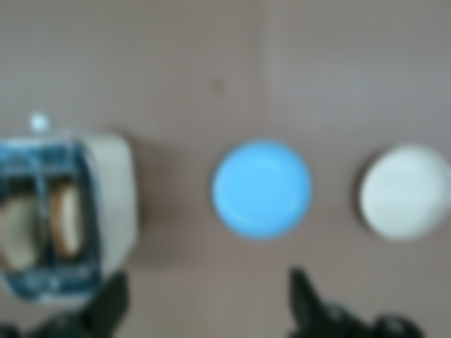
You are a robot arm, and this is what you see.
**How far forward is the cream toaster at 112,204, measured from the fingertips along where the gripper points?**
26 cm

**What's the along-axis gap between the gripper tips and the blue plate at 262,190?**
40 cm

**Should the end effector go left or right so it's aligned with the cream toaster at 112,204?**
Left

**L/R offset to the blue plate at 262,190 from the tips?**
Right: 8 cm

